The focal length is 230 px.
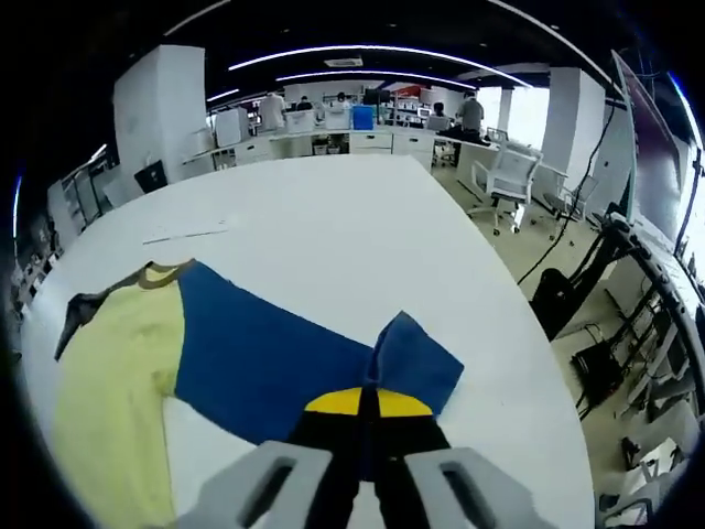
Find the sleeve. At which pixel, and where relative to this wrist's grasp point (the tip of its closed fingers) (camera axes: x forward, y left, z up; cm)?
(259,358), offset (5.9, 10.6, -1.5)

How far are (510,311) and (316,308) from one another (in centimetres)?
22.2

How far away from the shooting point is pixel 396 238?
0.344 meters

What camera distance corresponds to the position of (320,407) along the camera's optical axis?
0.281ft

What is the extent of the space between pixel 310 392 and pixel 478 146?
2.532 metres

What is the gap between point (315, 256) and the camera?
0.309 meters

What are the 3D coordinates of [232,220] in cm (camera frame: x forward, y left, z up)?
(40.4, 26.6, 12.3)

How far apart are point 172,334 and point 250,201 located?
0.385 meters

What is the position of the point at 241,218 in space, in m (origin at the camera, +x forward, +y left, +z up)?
(0.407, 0.246, 0.126)

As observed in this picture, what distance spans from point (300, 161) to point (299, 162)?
14mm

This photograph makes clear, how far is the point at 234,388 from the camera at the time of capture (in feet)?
0.525

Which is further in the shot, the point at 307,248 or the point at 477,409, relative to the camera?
the point at 307,248

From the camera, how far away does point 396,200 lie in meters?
0.459

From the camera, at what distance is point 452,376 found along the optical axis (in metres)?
0.172

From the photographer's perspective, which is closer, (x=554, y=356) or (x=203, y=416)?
(x=203, y=416)

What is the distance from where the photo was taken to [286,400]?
16.0 centimetres

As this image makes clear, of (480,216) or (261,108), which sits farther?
(261,108)

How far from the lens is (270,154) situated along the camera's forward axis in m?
1.914

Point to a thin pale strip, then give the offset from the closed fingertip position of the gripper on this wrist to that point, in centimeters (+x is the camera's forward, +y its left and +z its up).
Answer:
(186, 233), offset (25.2, 39.0, 15.9)
